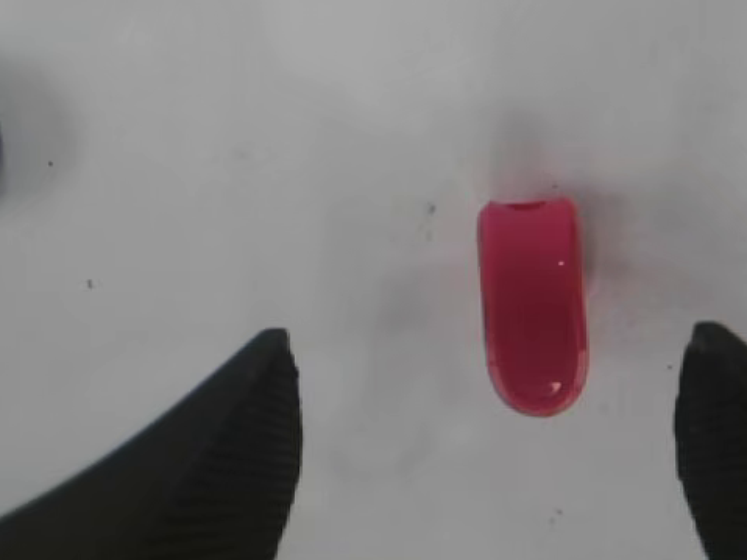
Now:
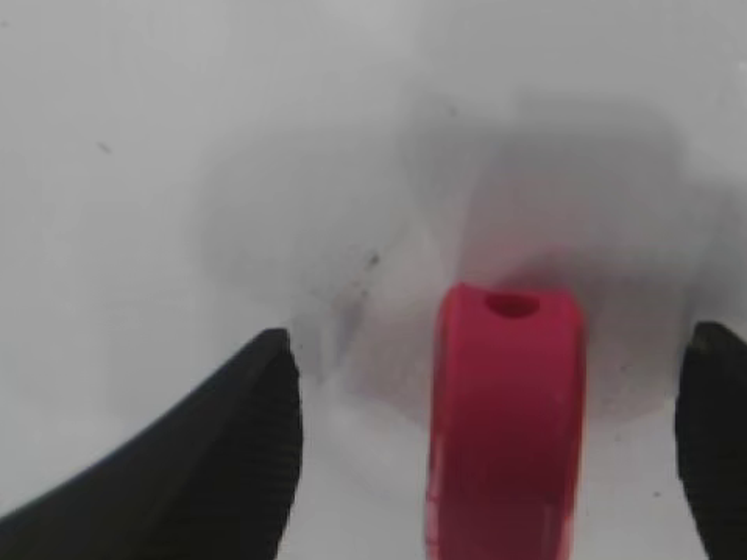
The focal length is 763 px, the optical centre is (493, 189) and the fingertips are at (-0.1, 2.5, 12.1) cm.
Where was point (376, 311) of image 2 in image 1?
[437, 243]
